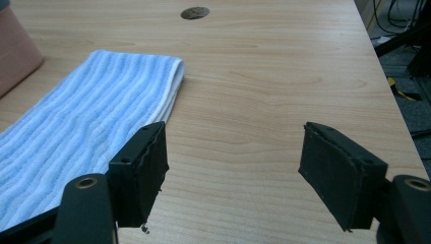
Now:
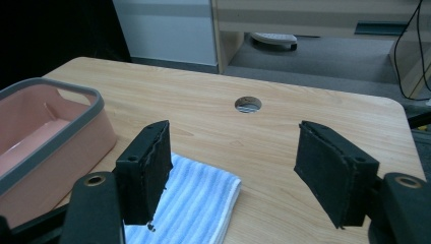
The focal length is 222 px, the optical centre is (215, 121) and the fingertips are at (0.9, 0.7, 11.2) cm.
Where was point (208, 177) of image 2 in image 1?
[147, 64]
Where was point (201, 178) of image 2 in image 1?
[139, 68]
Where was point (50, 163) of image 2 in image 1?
out of view
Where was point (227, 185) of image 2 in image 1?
[167, 66]
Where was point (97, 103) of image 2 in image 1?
out of view
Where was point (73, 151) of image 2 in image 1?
out of view
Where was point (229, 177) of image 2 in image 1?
[169, 58]
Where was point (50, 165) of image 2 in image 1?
out of view
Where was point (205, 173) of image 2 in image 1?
[143, 61]
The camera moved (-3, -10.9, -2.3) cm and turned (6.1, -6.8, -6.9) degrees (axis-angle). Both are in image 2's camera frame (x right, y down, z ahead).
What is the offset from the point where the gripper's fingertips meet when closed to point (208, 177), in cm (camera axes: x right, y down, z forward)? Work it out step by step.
In image 1: (147, 64)
Lens distortion: small
Without the rotation = (147, 64) rotated by (-6.1, 6.8, 6.9) degrees = (182, 84)
Disparity in y = 84 - 177 = -93 px
Pixels from centre = 84 - 121 = -37 px
Depth = (focal length * move down - pixels from centre * move ahead) / disparity = (222 * (-10.9) - (-37) * (-2.3)) / (-93) = (-2419.8 - 85.1) / (-93) = -2504.9 / (-93) = 26.9 cm
Right of the camera = (x - centre x) * depth / focal length = (208 - 215) * 26.9 / 222 = -0.8 cm
Down from the camera = (y - centre y) * depth / focal length = (177 - 121) * 26.9 / 222 = 6.8 cm
From the fingertips = (right, down, depth) - fingertips = (-0.8, 6.8, 26.9) - (0.9, 0.7, 11.2) = (-1.7, 6.1, 15.7) cm
Between the fingers? no
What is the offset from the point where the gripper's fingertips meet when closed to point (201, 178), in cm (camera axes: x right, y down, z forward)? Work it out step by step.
In image 1: (139, 68)
Lens distortion: small
Without the rotation = (139, 68) rotated by (-6.1, 6.8, 6.9) degrees = (174, 87)
Disparity in y = 87 - 178 = -91 px
Pixels from centre = 87 - 121 = -34 px
Depth = (focal length * move down - pixels from centre * move ahead) / disparity = (222 * (-10.9) - (-34) * (-2.3)) / (-91) = (-2419.8 - 78.2) / (-91) = -2498 / (-91) = 27.5 cm
Right of the camera = (x - centre x) * depth / focal length = (201 - 215) * 27.5 / 222 = -1.7 cm
Down from the camera = (y - centre y) * depth / focal length = (178 - 121) * 27.5 / 222 = 7.1 cm
From the fingertips = (right, down, depth) - fingertips = (-1.7, 7.1, 27.5) - (0.9, 0.7, 11.2) = (-2.6, 6.4, 16.3) cm
Between the fingers? no
